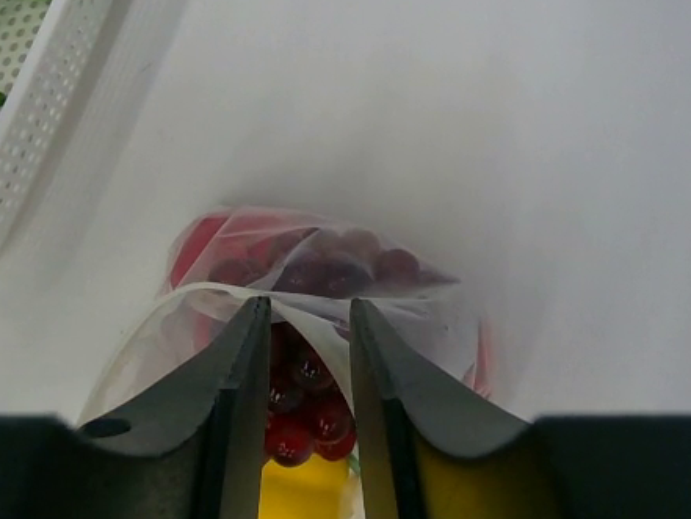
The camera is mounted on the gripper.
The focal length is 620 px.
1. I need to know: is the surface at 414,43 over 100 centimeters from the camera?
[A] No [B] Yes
[A]
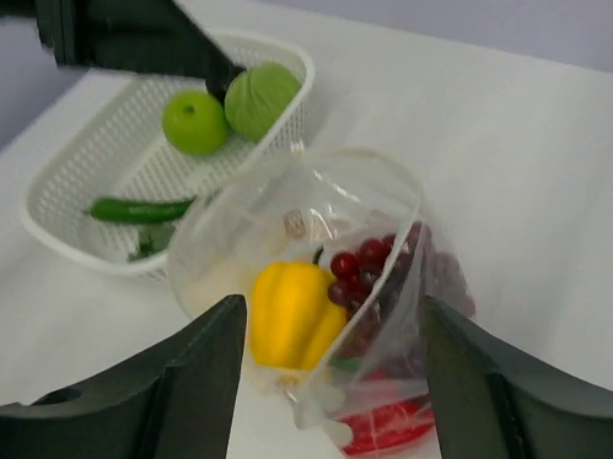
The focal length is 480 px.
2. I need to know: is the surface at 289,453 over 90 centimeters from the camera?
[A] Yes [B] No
[B]
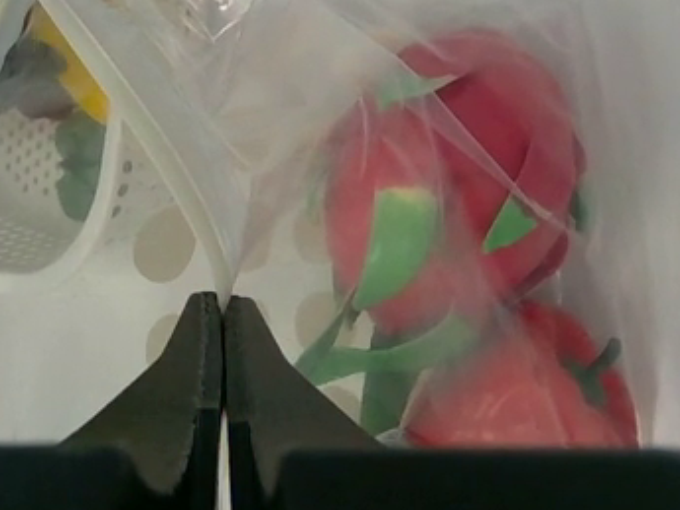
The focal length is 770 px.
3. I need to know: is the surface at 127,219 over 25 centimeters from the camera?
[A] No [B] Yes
[B]
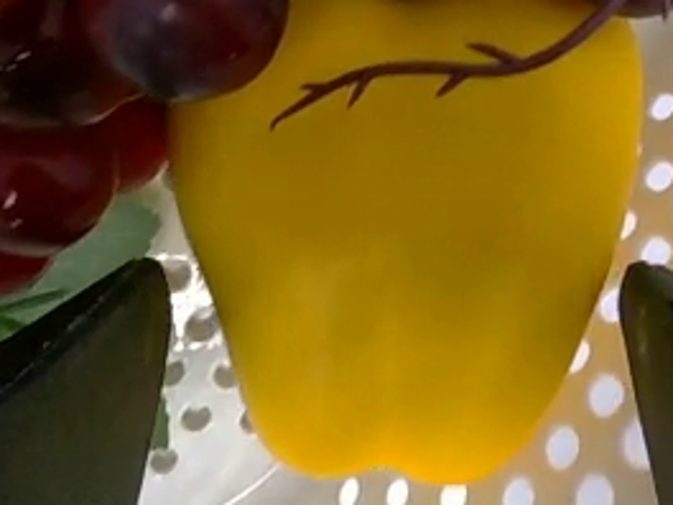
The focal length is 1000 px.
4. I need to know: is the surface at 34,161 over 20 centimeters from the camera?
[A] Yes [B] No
[B]
